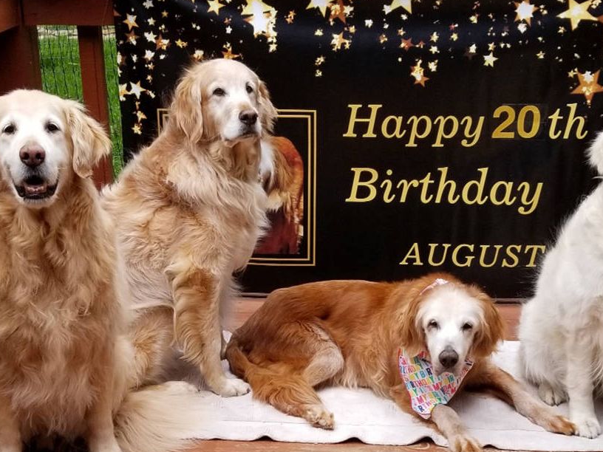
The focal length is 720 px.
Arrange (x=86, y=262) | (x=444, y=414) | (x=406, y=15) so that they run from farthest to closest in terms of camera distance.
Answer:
1. (x=406, y=15)
2. (x=444, y=414)
3. (x=86, y=262)

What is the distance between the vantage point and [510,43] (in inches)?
131

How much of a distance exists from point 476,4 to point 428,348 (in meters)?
1.67

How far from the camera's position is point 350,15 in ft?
11.0

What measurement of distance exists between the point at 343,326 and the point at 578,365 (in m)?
0.90

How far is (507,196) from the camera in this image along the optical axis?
3.55 metres

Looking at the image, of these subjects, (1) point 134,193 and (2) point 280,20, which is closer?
(1) point 134,193

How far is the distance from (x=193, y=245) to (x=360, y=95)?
1.25 meters

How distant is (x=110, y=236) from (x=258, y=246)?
1.51 meters

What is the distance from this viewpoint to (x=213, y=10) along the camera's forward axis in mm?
3324

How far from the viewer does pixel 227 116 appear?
8.57 ft

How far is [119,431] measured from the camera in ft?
8.14

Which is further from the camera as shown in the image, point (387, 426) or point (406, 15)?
point (406, 15)

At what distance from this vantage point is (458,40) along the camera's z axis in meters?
3.34

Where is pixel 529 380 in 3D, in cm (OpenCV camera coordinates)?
(93, 63, 292)

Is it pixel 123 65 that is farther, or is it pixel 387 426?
pixel 123 65

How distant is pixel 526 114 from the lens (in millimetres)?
3444

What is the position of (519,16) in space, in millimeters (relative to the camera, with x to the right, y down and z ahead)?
(999, -962, 3300)

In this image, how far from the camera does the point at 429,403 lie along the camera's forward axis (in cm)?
258

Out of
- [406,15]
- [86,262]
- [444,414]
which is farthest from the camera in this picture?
[406,15]

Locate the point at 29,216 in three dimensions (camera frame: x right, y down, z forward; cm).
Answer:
(-78, -3, 205)

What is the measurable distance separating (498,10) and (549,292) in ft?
4.60

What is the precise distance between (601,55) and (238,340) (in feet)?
6.92
